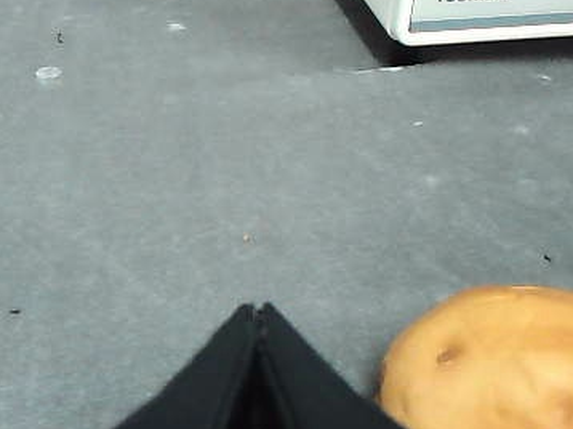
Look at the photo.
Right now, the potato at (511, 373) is 10 cm from the gripper tips.
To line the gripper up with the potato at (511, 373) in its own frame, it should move 7 cm to the right and 5 cm down.
